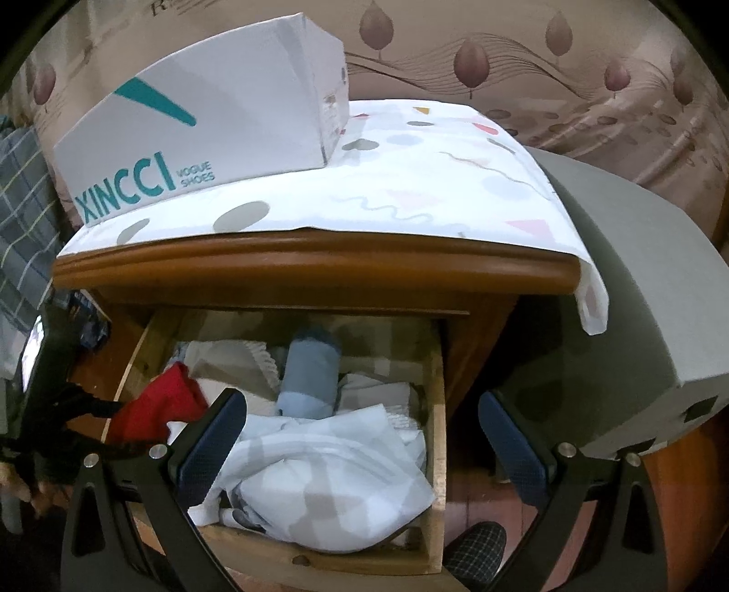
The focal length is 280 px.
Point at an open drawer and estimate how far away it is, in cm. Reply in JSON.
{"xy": [435, 410], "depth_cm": 21.6}
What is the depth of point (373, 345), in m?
0.340
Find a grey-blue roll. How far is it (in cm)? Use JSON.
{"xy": [310, 378], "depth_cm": 24.0}
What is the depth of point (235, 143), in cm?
15.0
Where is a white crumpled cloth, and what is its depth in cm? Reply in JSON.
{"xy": [328, 474], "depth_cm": 16.0}
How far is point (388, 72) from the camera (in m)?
0.335
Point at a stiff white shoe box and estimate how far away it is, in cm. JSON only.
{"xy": [219, 114], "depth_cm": 13.1}
